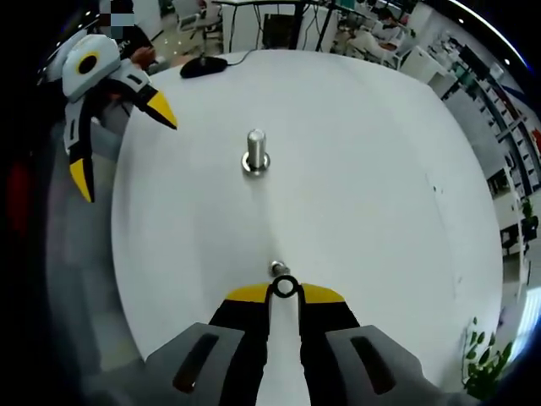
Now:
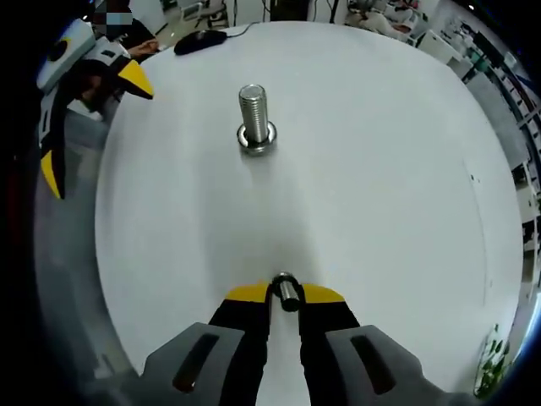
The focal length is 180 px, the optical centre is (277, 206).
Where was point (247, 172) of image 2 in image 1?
[248, 190]
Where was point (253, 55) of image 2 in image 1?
[250, 84]
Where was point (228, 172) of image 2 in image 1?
[233, 188]
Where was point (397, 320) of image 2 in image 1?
[367, 305]
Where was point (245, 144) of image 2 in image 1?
[247, 169]
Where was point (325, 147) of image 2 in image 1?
[306, 171]
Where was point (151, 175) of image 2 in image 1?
[167, 187]
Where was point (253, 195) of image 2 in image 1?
[252, 207]
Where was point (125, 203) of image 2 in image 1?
[142, 209]
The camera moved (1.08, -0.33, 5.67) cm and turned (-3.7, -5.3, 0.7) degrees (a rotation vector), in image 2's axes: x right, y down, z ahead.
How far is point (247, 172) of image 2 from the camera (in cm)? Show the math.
Same point in image 1: (248, 190)
Lens distortion: small
With the camera's turn undone = (248, 190) rotated by (3.7, 5.3, -0.7) degrees = (264, 179)
Shift in x = 264 - 247 = 17 px
Pixels from centre = 264 - 277 = -13 px
Depth = (focal length * move right - pixels from centre * move ahead) / shift = (180 * 1.08 - (-13) * 5.67) / 17 = (194.4 - (-73.71)) / 17 = 268.11 / 17 = 15.8 cm
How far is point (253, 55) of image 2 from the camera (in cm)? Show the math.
Same point in image 1: (250, 84)
Lens distortion: too large to triangulate
Depth ≈ 20.8 cm
